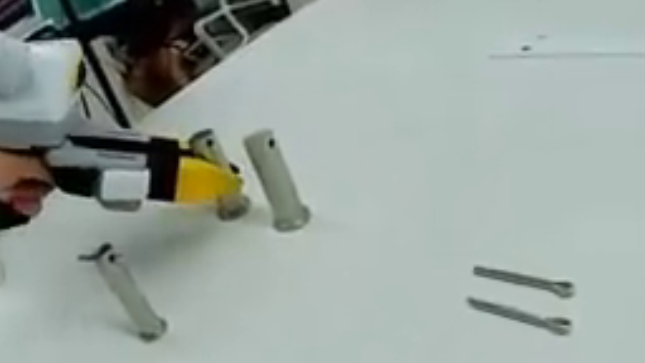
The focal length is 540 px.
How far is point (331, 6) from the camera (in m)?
0.880
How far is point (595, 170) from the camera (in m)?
0.274
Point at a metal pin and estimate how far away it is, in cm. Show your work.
Pixel: (291, 215)
Edge pixels: (252, 133), (296, 227)
Size in pixels = √((296 - 252)² + (227 - 133)²) = 104 px
True size ≈ 6.7 cm
Depth = focal length · true size / size in pixels = 540 · 6.7 / 104 = 34.8 cm
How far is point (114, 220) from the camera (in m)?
0.465
